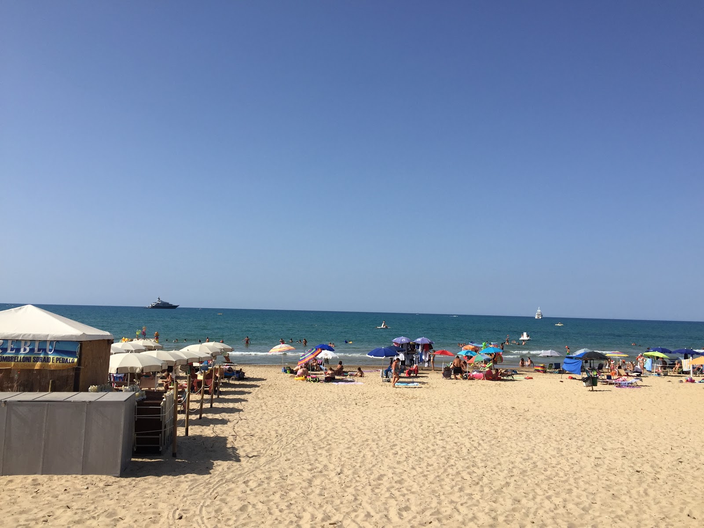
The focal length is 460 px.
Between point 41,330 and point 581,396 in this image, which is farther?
point 581,396

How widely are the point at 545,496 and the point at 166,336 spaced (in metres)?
59.9

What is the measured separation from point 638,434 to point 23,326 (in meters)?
14.9

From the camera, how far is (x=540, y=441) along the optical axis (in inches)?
435

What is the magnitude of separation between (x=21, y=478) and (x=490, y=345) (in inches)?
1277

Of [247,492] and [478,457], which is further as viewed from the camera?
[478,457]

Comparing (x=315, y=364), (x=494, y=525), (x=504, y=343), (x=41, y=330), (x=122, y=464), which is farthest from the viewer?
(x=504, y=343)

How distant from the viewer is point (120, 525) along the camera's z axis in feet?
20.3

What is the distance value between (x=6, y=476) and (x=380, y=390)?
530 inches

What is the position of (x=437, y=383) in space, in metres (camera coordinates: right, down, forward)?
(4.05, 5.68, 21.72)

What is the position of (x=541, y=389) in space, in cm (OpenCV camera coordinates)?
(837, 555, 2019)

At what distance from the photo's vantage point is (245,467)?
8.73 meters

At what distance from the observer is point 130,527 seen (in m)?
6.14

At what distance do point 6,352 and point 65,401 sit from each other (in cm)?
291

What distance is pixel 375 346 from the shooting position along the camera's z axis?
49875 mm

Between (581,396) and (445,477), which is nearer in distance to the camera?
(445,477)

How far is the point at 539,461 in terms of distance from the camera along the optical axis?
31.2 ft

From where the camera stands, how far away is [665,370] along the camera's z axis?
29.1 metres

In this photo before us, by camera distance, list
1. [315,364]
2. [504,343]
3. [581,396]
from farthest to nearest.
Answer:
[504,343]
[315,364]
[581,396]

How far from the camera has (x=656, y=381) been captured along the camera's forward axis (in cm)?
2414

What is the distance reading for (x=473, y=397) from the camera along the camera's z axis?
57.8ft

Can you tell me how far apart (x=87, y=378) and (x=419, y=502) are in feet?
24.7

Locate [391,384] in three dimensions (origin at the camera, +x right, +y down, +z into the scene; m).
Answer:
(1.82, 5.49, 20.83)
